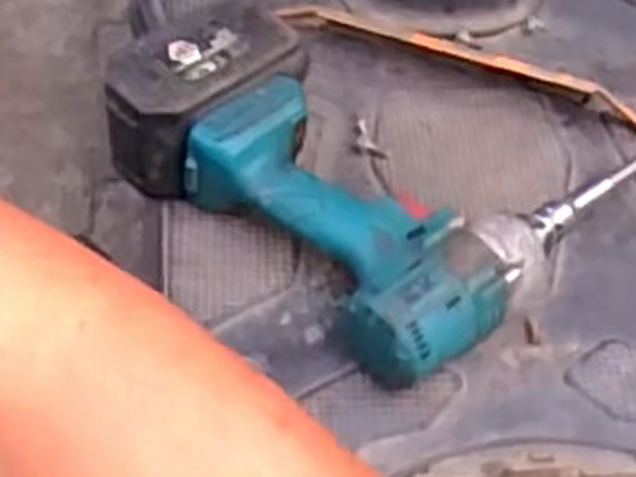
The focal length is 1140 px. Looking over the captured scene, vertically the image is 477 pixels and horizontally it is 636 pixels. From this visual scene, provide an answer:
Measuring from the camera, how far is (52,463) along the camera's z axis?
1.000ft

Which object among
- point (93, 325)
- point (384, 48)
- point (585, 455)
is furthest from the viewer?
point (384, 48)

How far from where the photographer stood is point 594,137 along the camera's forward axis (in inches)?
30.06

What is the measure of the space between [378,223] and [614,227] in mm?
165

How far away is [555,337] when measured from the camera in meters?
0.652

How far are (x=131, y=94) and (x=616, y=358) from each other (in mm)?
313

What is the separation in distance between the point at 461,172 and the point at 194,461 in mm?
458

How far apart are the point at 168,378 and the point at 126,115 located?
1.214 ft

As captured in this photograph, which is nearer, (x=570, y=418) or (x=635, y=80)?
(x=570, y=418)

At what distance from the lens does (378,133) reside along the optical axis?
0.755m

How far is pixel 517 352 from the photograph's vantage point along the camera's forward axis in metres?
0.647

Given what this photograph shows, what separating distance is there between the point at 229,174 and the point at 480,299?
161mm

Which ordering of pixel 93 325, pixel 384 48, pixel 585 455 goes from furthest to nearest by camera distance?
1. pixel 384 48
2. pixel 585 455
3. pixel 93 325

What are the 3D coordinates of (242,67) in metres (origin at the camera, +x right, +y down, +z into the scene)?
(-0.044, -0.101, 0.673)

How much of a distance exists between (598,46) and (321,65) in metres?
0.207

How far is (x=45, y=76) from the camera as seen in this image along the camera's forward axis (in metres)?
1.213

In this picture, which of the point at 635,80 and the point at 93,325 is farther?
the point at 635,80

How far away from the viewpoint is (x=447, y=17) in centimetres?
81.4

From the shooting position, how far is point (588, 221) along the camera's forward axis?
700 millimetres

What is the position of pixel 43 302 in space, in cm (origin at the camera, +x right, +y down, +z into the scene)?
(-7.3, 1.7, 31.3)

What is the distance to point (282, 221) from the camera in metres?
0.645

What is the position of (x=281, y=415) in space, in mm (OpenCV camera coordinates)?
(-10, 49, 325)
